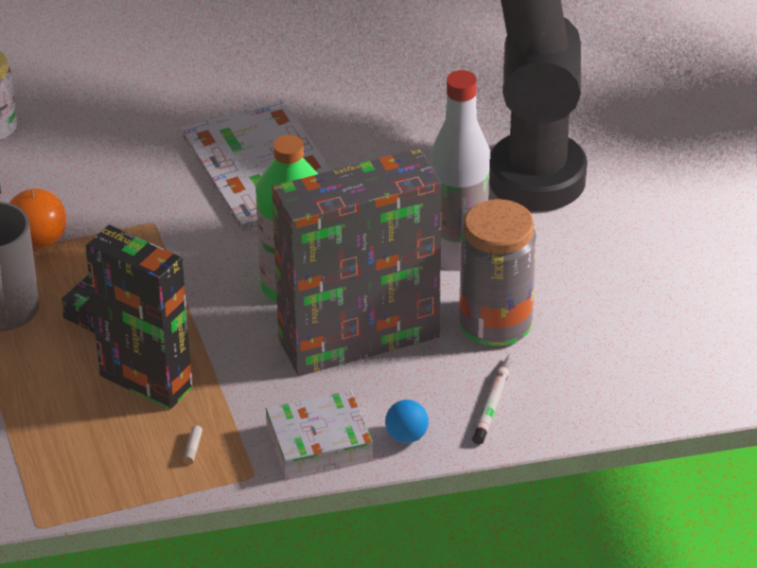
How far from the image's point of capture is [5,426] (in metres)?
2.547

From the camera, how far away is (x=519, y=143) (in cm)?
275.3

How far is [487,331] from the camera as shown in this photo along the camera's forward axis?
2607 millimetres

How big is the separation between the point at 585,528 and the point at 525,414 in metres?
0.867

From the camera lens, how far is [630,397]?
257.1 cm

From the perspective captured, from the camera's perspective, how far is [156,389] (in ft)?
8.377

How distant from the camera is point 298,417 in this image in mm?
2516

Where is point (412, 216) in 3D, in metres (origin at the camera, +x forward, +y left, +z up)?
(2.512, -0.033, 0.066)

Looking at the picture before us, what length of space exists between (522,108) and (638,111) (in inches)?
10.13

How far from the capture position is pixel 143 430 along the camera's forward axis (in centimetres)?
254.1

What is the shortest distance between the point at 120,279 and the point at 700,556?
1156mm

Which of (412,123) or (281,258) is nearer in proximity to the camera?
(281,258)

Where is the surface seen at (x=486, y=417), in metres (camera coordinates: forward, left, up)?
(2.535, -0.106, -0.131)

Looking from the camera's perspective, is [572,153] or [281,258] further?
[572,153]

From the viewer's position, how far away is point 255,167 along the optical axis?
282.5 centimetres

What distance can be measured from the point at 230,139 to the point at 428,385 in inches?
17.18

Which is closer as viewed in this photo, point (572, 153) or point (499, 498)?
point (572, 153)

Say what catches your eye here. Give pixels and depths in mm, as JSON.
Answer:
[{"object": "marker", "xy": [491, 402], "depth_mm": 2549}, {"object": "battery", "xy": [192, 445], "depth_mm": 2511}]
